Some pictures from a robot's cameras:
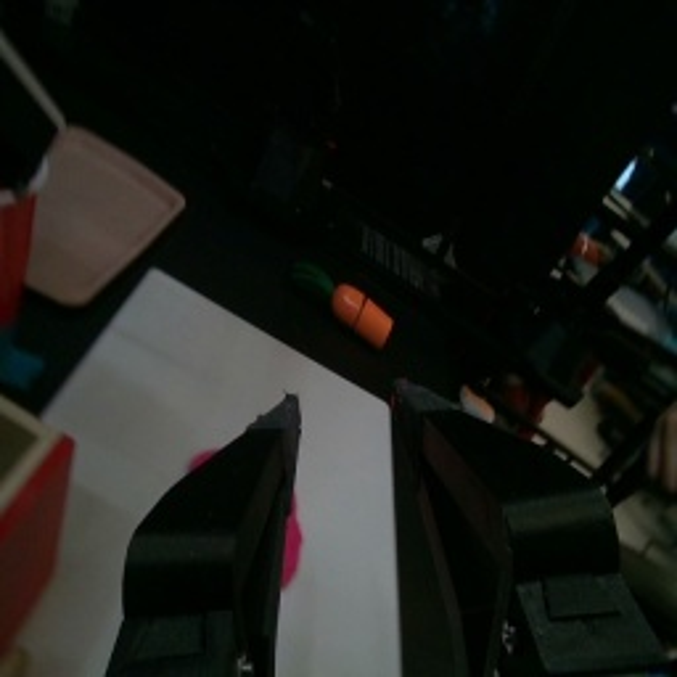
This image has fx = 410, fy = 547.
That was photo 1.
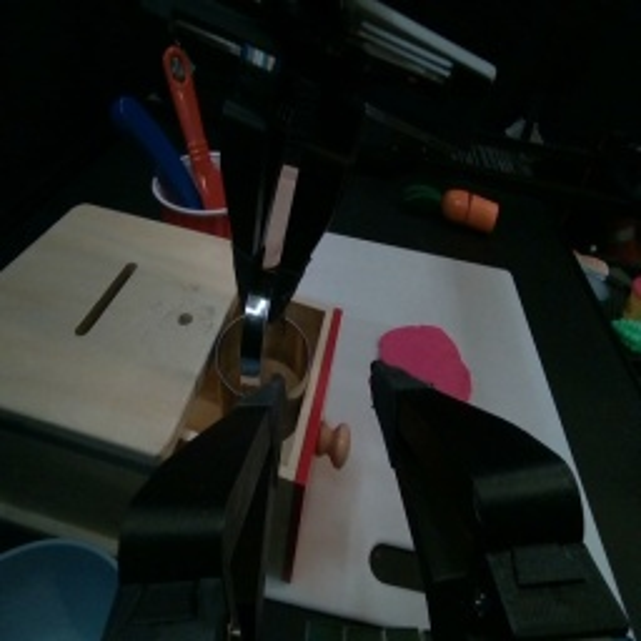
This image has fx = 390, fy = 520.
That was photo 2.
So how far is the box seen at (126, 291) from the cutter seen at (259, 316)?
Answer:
0.109m
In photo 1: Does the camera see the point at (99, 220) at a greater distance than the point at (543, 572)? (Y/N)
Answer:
Y
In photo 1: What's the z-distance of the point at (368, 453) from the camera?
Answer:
0.402m
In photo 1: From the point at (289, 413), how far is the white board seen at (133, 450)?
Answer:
0.206m
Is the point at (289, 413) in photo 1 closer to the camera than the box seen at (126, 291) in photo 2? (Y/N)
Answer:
Y
